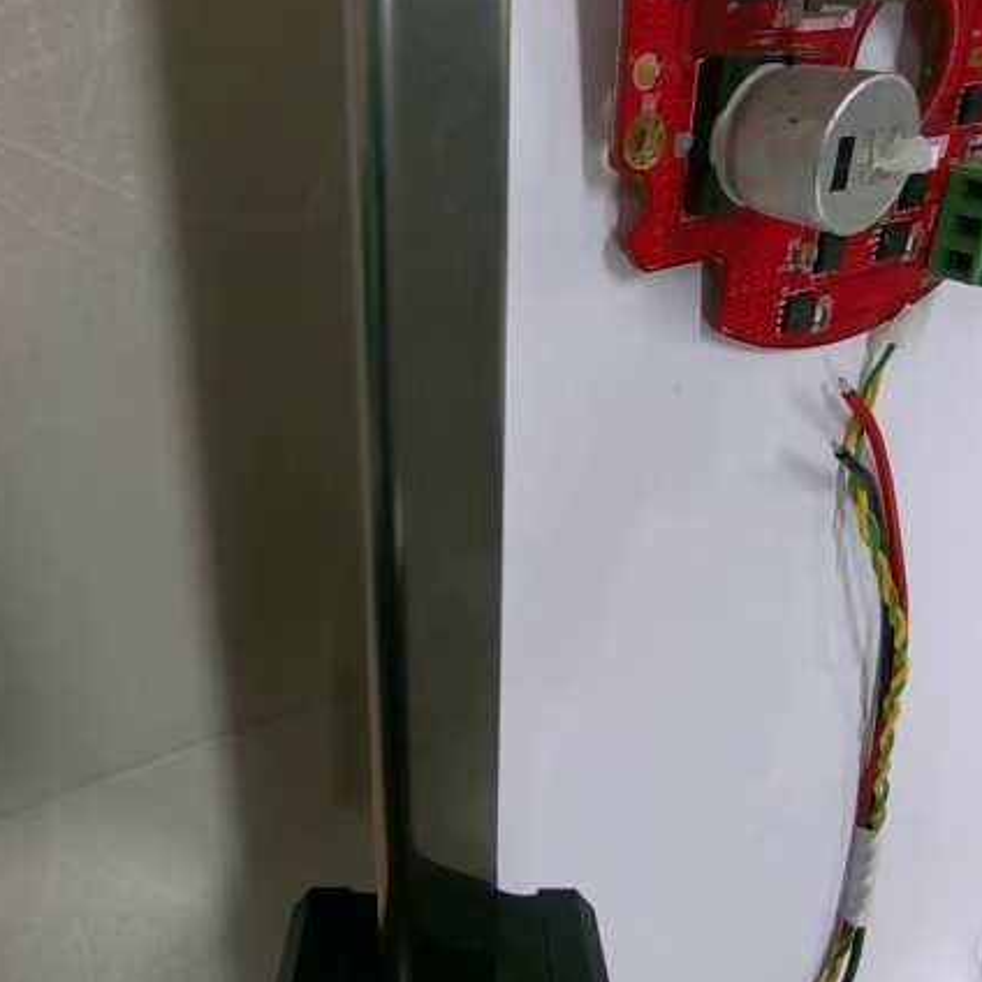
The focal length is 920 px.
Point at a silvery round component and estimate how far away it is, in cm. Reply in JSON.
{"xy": [839, 151], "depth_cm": 9.5}
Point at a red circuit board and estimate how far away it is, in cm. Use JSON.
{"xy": [976, 17], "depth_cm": 11.3}
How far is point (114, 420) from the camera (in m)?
0.09
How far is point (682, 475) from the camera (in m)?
0.14
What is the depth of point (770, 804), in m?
0.19
